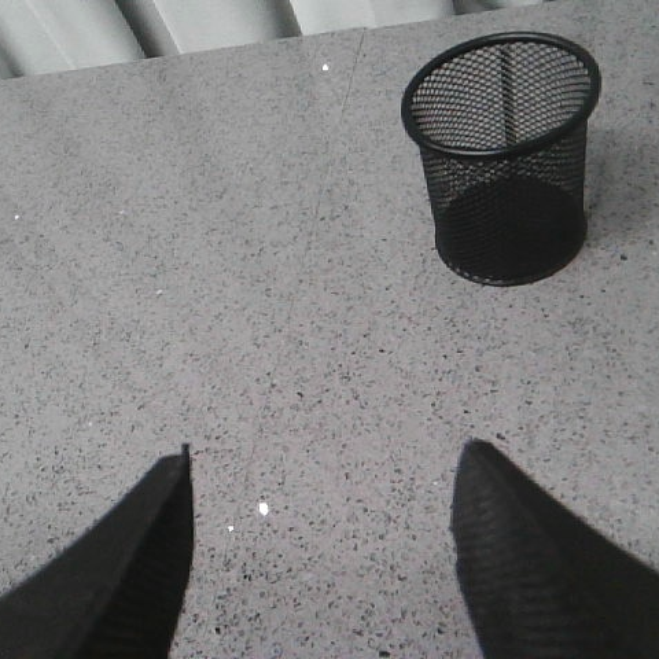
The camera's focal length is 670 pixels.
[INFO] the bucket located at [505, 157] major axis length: 12.5 cm.
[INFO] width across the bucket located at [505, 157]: 8.3 cm.
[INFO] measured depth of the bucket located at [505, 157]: 28.6 cm.
